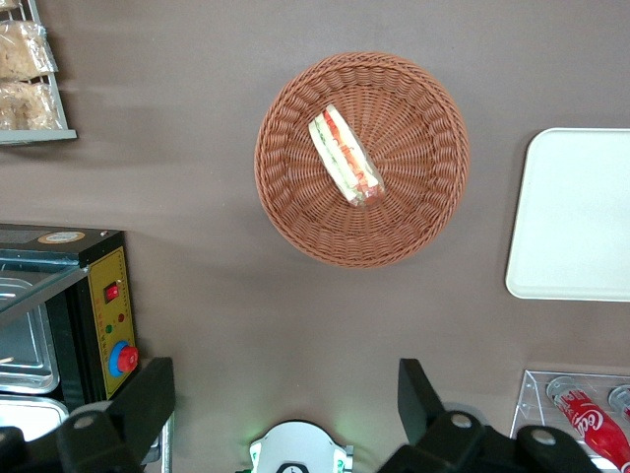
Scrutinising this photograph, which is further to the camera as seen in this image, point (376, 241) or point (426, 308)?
point (426, 308)

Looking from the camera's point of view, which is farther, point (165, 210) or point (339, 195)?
point (165, 210)

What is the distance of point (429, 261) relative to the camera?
61.5cm

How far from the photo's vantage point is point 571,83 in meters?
0.525

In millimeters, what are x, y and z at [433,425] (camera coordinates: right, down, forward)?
(32, 50, 104)

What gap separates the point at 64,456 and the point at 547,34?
647mm

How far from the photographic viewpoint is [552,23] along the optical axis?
50.5 cm

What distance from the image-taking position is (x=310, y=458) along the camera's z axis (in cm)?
65.6

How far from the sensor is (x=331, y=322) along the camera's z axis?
660mm

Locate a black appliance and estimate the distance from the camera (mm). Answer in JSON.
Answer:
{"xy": [99, 315], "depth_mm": 575}

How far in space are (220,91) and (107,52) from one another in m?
0.173

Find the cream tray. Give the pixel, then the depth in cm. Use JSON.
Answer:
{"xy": [580, 218], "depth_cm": 57.9}

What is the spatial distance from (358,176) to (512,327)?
0.400 metres

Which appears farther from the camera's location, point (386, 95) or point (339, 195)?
point (339, 195)

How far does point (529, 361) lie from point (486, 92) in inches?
17.88

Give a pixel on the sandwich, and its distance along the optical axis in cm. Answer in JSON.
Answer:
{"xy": [344, 159], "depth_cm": 47.4}

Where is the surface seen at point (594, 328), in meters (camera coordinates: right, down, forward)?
(0.461, 0.145, 0.632)

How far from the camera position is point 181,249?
63.7 cm

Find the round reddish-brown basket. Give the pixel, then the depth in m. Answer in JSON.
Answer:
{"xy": [295, 218], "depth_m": 0.580}

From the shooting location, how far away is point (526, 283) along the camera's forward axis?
2.018 feet

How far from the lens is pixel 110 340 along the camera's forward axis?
0.608 meters
